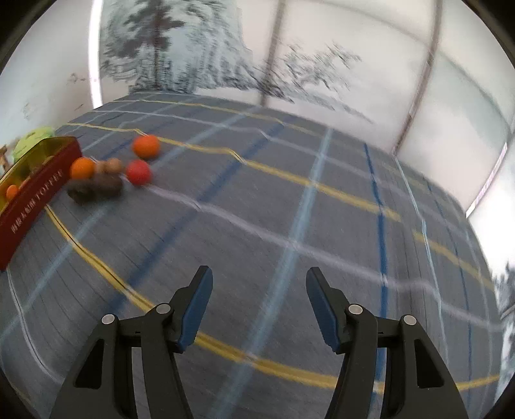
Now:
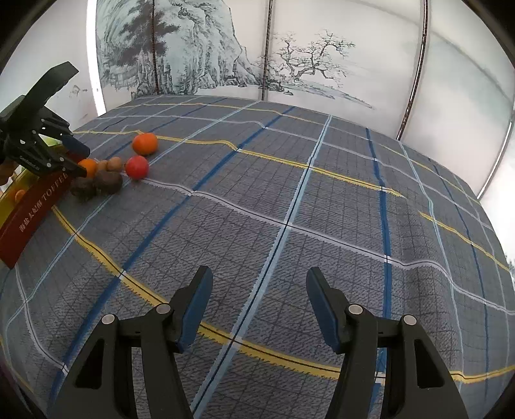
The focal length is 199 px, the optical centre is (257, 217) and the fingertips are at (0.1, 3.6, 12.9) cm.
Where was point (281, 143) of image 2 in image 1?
[284, 155]
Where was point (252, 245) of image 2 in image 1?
[260, 263]
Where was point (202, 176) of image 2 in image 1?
[207, 186]
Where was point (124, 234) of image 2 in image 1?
[127, 246]
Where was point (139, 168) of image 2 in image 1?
[141, 173]
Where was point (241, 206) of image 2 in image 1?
[248, 222]
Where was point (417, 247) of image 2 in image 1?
[410, 267]
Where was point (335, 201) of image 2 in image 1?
[337, 219]
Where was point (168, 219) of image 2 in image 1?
[174, 232]
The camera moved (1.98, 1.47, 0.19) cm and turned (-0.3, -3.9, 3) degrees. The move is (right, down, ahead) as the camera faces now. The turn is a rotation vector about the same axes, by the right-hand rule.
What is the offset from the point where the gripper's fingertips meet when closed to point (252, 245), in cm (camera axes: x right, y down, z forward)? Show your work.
Same point in image 1: (260, 263)
Lens distortion: small
Without the rotation = (260, 263) rotated by (0.3, 3.9, -3) degrees = (276, 261)
Disparity in x = 276 - 252 = 24 px
Pixels from centre = 276 - 257 = 19 px
Depth = (focal length * move right - pixels from centre * move ahead) / disparity = (199 * 1.98 - 19 * 0.19) / 24 = (394.02 - 3.61) / 24 = 390.41 / 24 = 16.3 cm
Right of the camera = (x - centre x) * depth / focal length = (252 - 257) * 16.3 / 199 = -0.4 cm
Down from the camera = (y - centre y) * depth / focal length = (245 - 217) * 16.3 / 199 = 2.3 cm
From the fingertips = (right, down, depth) - fingertips = (-0.4, 2.3, 16.3) - (0.1, 3.6, 12.9) = (-0.5, -1.3, 3.4) cm
Would closing now pinch that exact spot? no
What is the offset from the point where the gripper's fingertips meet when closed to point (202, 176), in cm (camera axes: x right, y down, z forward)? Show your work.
Same point in image 1: (207, 186)
Lens distortion: small
Without the rotation = (207, 186) rotated by (0.3, 3.9, -3) degrees = (220, 188)
Disparity in x = 220 - 202 = 18 px
Pixels from centre = 220 - 257 = -37 px
Depth = (focal length * move right - pixels from centre * move ahead) / disparity = (199 * 1.98 - (-37) * 0.19) / 18 = (394.02 - (-7.03)) / 18 = 401.05 / 18 = 22.3 cm
Right of the camera ≈ -6.4 cm
Down from the camera ≈ -4.9 cm
From the fingertips = (right, down, depth) - fingertips = (-6.4, -4.9, 22.3) - (0.1, 3.6, 12.9) = (-6.5, -8.5, 9.4) cm
Would closing now pinch that exact spot? no
